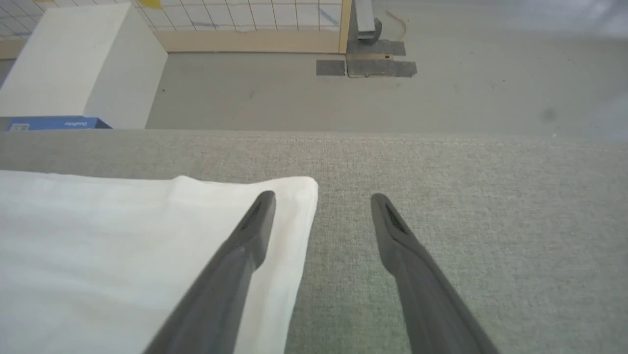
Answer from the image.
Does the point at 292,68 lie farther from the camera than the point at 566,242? Yes.
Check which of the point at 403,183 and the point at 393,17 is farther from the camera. The point at 393,17.
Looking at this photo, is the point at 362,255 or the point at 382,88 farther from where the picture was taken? The point at 382,88.
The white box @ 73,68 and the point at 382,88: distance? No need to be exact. 0.65 m.
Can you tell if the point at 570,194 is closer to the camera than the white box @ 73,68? Yes.
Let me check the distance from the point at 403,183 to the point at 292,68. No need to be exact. 0.55 m.
